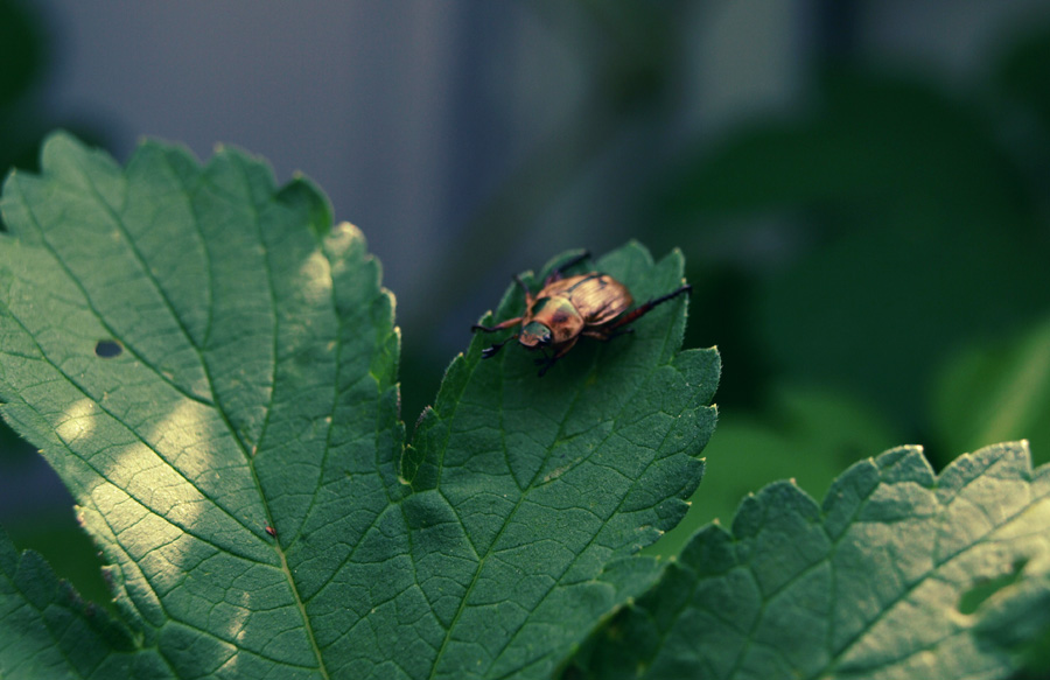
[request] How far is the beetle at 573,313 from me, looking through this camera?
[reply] 9.8 cm.
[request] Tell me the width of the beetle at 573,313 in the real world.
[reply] That'd be about 0.6 cm.
